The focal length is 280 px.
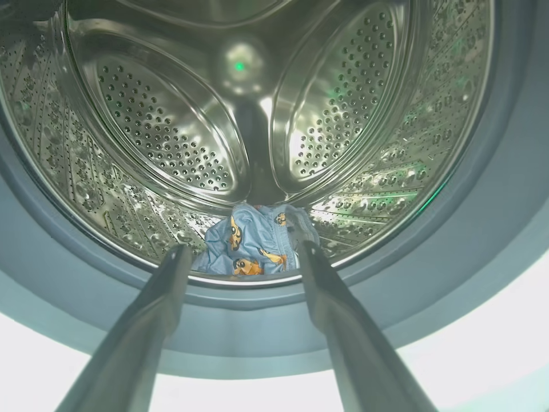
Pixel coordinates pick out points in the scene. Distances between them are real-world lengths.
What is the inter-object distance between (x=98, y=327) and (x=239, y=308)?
3.89 inches

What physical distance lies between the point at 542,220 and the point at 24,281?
0.266 metres

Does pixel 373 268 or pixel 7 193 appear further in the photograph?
pixel 373 268

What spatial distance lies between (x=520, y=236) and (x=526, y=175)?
3.0cm

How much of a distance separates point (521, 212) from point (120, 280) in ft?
0.824

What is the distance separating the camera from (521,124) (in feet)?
0.450

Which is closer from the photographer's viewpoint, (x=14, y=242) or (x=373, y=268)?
(x=14, y=242)

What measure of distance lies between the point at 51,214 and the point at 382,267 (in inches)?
9.26

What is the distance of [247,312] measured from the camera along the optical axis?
217mm

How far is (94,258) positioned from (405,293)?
0.216 meters

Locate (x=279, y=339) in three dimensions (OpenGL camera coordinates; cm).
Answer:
(0.3, -9.6, -20.1)

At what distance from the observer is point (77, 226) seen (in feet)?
0.615

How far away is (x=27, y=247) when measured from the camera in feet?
0.477

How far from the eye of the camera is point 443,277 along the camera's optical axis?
17.3 centimetres

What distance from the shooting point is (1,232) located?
0.131m

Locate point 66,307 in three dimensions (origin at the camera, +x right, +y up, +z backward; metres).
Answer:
(-0.123, -0.061, -0.153)

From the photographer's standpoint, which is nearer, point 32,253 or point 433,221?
point 32,253

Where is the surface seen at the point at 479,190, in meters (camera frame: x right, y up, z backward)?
(0.117, 0.009, -0.164)

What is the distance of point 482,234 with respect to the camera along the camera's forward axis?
0.525ft

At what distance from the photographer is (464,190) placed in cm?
17.4

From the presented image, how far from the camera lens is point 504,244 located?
0.486 ft
